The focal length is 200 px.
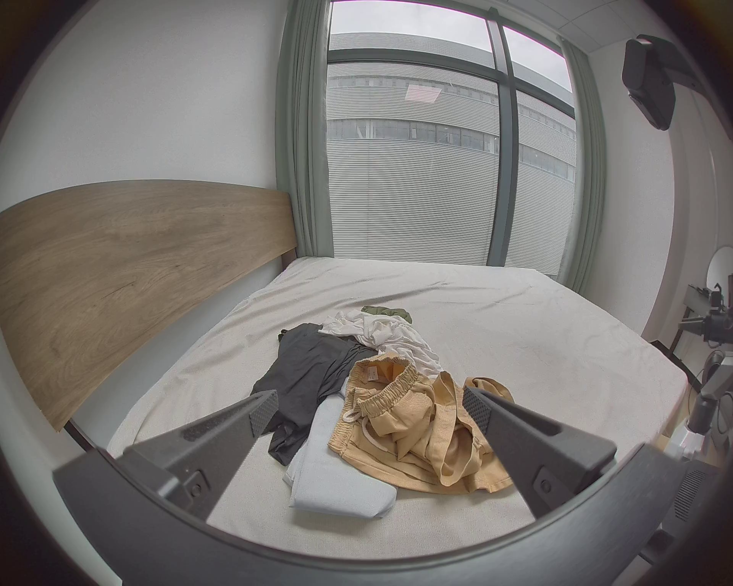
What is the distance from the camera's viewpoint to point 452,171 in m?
1.293

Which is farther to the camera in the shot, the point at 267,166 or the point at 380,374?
the point at 267,166

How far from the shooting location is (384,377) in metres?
0.386

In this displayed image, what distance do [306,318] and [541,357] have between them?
760mm

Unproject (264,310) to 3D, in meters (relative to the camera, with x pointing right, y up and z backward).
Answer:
(-0.371, -0.062, -0.673)

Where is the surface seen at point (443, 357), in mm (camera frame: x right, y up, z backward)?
(207, -173, -499)

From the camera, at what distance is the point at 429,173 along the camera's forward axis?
4.304ft

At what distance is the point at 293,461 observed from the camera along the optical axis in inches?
9.30

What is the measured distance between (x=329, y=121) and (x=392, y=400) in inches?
68.16

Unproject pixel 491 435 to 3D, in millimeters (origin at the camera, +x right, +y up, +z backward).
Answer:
(54, -61, -65)

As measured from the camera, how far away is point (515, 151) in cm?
106.3

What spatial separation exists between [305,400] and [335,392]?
0.060m

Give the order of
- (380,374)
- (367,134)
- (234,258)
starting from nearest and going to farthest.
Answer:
1. (380,374)
2. (234,258)
3. (367,134)

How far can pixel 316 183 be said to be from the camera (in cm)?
118.6

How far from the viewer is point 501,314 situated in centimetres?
68.9

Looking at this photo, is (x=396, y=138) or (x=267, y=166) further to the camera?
(x=396, y=138)

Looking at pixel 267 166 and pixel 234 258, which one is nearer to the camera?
pixel 234 258

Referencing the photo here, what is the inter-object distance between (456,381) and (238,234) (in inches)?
36.84

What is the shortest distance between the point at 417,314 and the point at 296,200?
1.118 m

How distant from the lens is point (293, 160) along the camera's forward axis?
1.125m

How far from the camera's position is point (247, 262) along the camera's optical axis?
80.8 cm

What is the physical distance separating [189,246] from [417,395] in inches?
28.50

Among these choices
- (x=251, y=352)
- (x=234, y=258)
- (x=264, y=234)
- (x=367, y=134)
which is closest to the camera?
(x=251, y=352)
